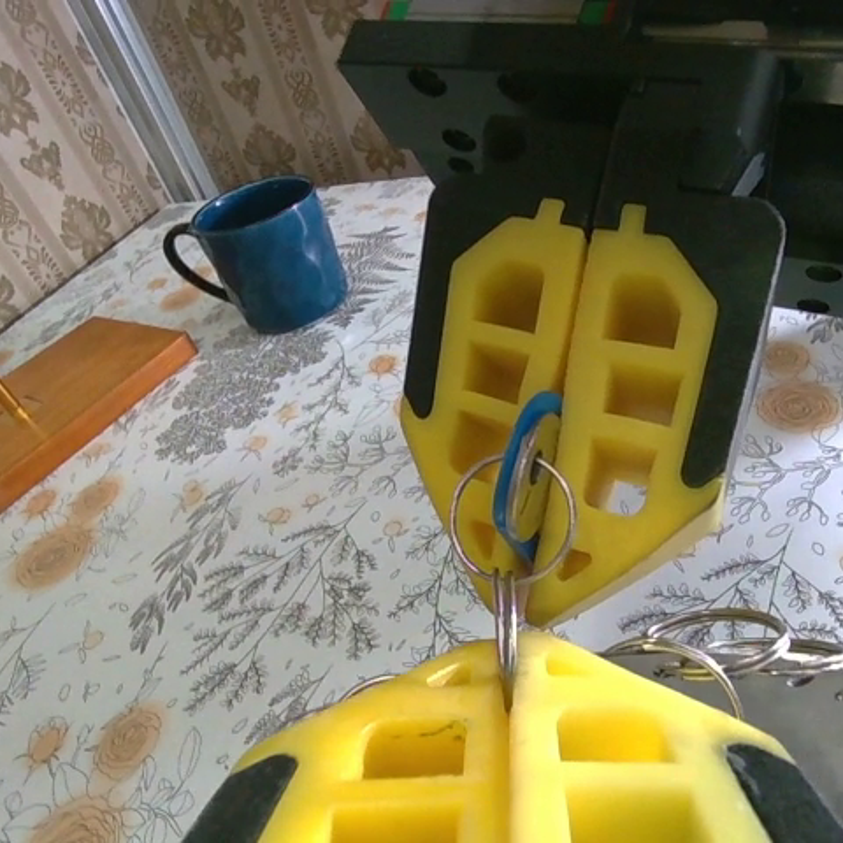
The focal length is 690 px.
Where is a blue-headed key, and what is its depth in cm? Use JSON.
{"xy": [522, 476], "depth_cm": 10.3}
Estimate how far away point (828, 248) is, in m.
0.124
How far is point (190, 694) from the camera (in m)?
0.286
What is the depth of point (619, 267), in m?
0.096
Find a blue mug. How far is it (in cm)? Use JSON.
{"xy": [266, 246], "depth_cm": 45.1}
